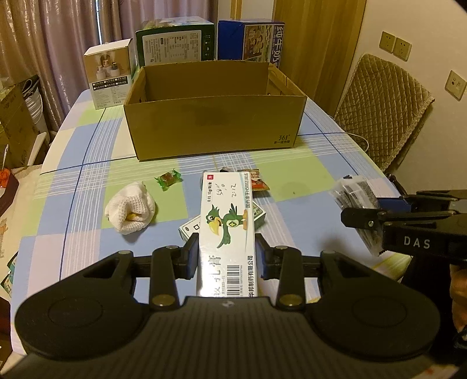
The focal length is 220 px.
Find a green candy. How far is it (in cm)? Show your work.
Position in the image: (168, 179)
Endpoints: (159, 185), (179, 172)
Apparent size = sqrt((179 - 159)^2 + (185 - 172)^2) = 24 px
Actual size: about 4.2 cm
Depth = focal length * actual size / apparent size = 220 * 4.2 / 24 = 38.5 cm
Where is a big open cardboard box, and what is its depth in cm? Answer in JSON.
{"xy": [214, 122], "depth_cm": 38.5}
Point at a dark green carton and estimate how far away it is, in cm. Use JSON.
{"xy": [175, 44], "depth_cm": 46.1}
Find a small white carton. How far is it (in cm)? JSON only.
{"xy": [109, 77], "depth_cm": 49.5}
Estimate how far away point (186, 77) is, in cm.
50.2
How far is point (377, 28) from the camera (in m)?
0.633
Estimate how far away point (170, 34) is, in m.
0.438
